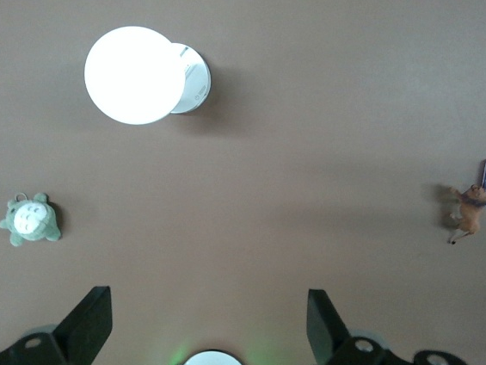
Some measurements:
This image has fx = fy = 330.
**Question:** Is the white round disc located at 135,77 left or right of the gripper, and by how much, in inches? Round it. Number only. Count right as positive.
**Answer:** -4

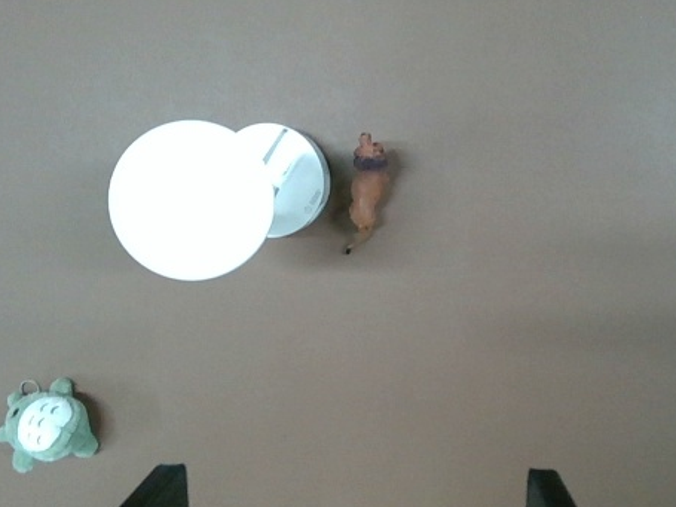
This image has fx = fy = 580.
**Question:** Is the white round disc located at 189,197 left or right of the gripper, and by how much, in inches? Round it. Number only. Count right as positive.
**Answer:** -5

